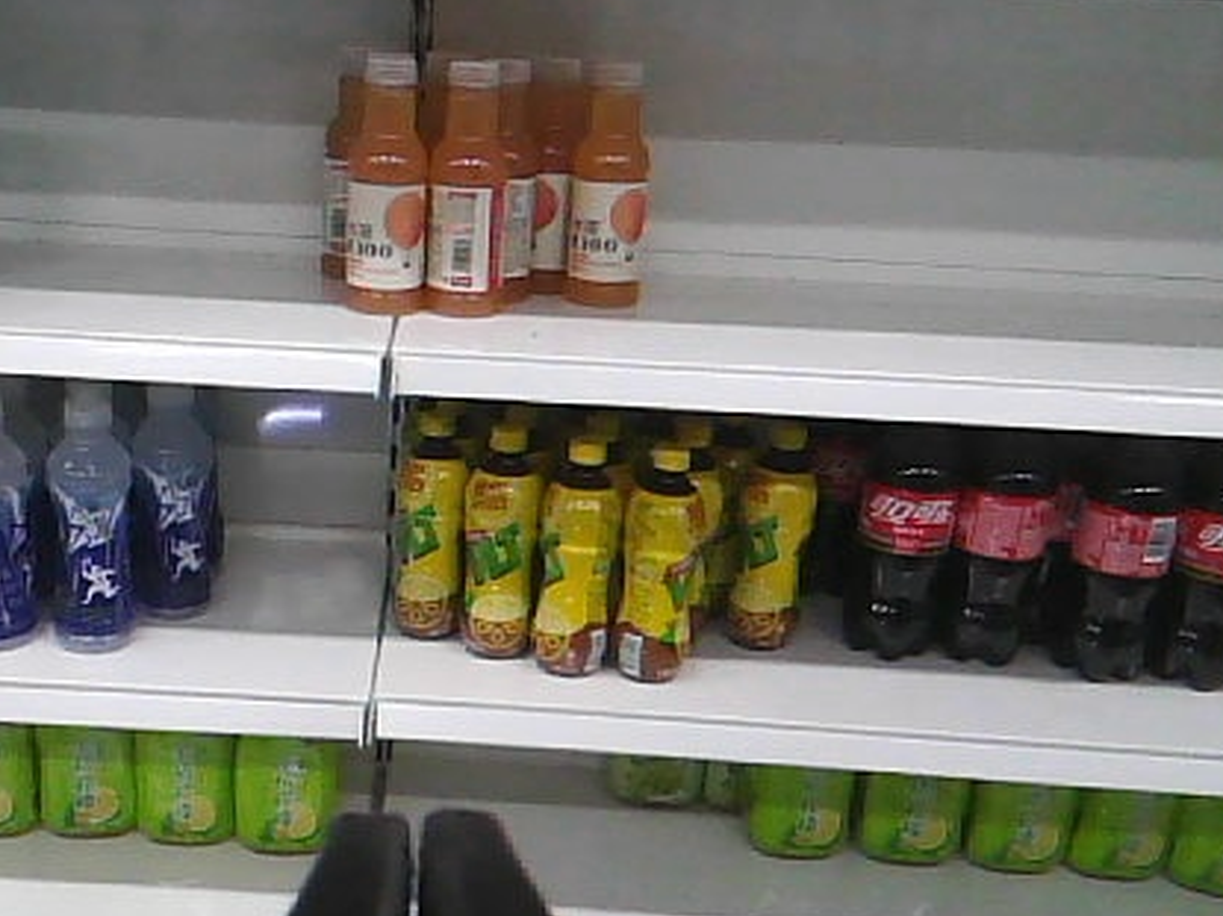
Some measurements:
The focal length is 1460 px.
If the coke at (906, 505) were picked up and set down at the peach-labelled juice bottle at (390, 157), which way would it have moved across the image: left or right?
A. left
B. right
Answer:
A
Which way does the coke at (906, 505) have to go in the picture to reach the peach-labelled juice bottle at (390, 157)? Up or down?
A. up
B. down
Answer:
A
Is the peach-labelled juice bottle at (390, 157) too wide to go between the gripper's fingers at their full opening of 2.9cm?
A. Yes
B. No
Answer:
A
